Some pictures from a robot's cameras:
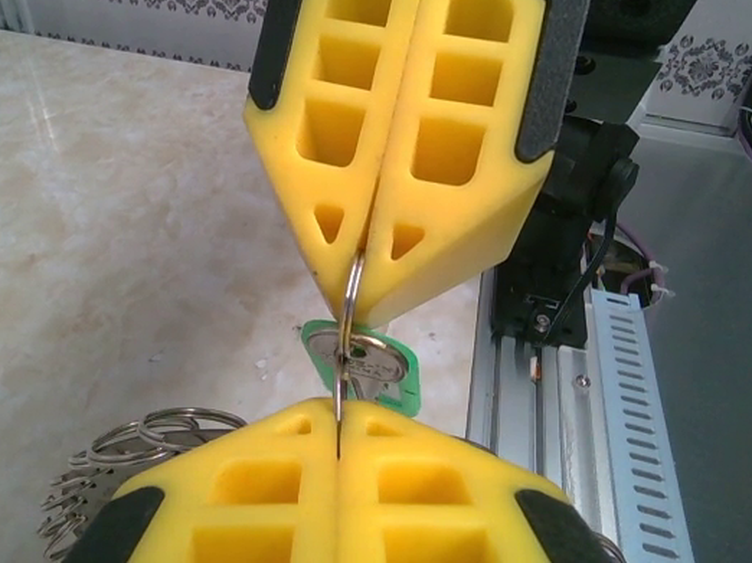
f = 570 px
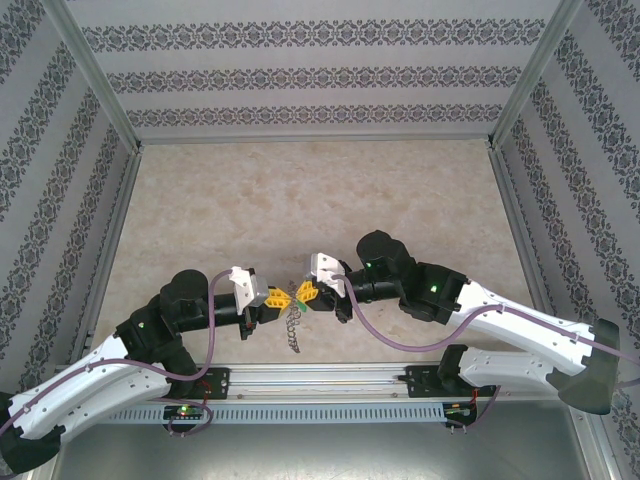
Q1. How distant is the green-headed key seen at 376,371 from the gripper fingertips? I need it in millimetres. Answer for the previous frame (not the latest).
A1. 12

